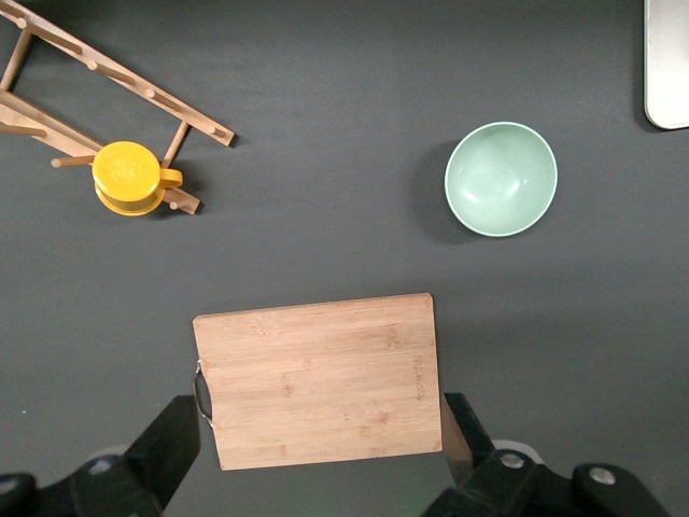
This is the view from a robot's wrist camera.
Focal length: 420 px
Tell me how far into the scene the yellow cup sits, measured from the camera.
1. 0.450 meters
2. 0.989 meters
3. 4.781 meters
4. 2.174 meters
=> 1
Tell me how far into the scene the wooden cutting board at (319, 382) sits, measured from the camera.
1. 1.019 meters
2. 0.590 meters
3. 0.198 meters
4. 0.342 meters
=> 2
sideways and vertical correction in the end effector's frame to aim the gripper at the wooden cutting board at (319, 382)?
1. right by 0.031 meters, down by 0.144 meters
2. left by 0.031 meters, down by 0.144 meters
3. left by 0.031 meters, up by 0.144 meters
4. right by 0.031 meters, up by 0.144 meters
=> 2
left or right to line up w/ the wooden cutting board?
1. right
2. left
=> 2
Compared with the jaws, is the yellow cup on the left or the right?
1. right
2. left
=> 2
